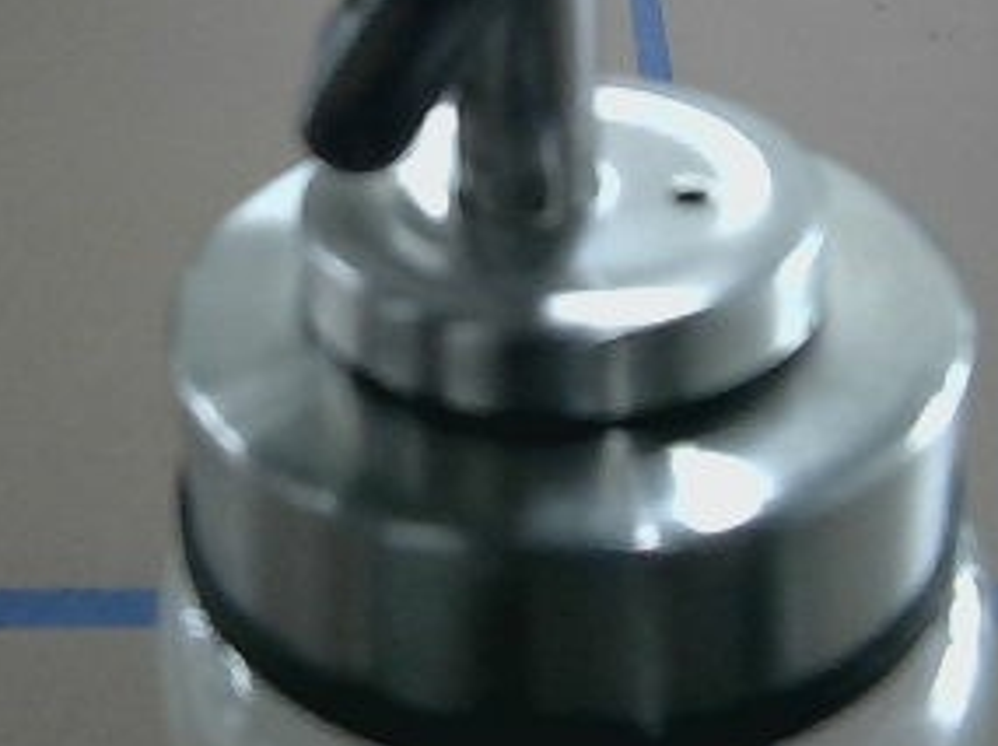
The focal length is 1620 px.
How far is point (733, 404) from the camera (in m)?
0.098
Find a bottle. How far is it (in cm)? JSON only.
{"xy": [576, 604], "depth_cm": 9.4}
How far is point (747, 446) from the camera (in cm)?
9.6
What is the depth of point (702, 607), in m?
0.094
